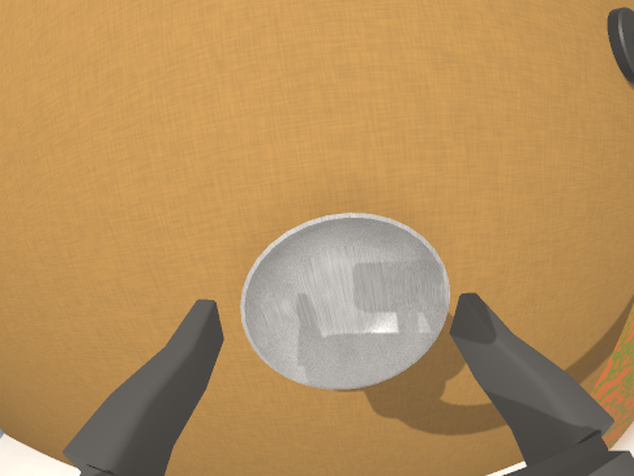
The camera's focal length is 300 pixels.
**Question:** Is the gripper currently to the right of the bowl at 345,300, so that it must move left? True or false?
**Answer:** false

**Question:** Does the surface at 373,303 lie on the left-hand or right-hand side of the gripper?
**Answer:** right

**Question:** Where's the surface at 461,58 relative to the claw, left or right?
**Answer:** right

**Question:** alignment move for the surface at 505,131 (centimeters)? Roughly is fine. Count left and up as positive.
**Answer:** (-15, +8)

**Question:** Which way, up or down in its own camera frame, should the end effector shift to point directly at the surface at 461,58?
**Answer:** up

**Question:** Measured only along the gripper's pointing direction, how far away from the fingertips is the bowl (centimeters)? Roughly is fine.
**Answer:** 12

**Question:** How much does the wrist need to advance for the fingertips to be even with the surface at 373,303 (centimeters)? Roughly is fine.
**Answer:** 12

